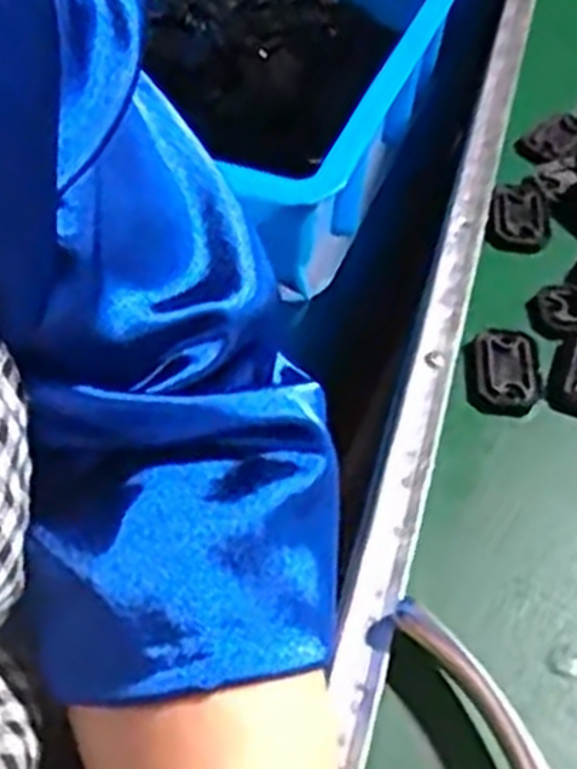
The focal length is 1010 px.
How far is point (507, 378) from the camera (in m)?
0.42
